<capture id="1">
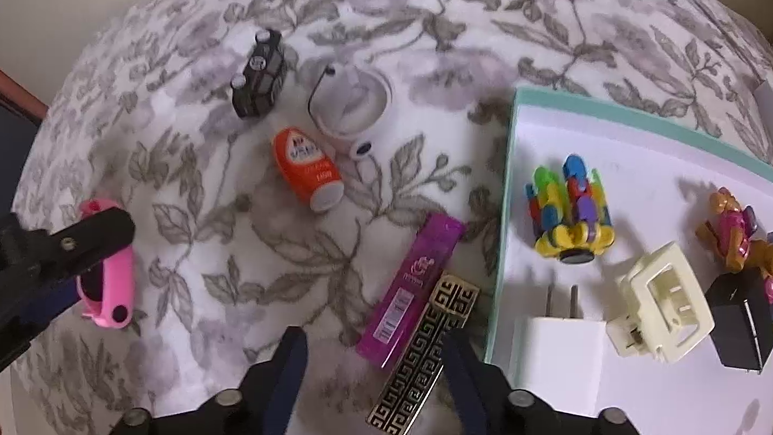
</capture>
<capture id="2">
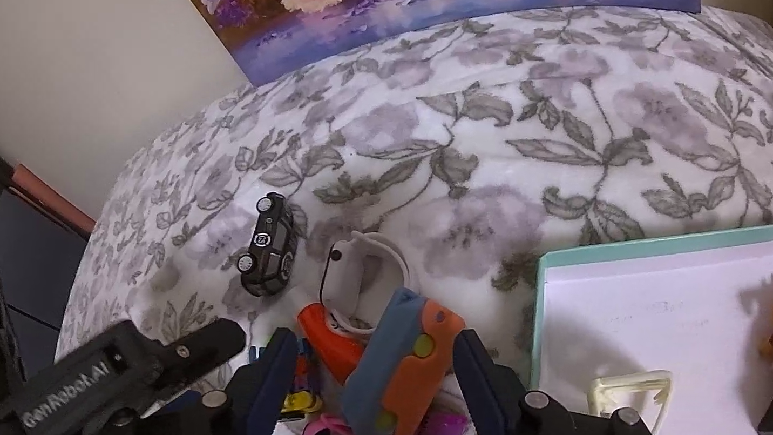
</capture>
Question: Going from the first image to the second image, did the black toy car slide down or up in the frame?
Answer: down

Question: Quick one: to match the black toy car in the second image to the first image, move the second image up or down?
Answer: up

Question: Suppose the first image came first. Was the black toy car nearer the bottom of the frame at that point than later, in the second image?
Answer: no

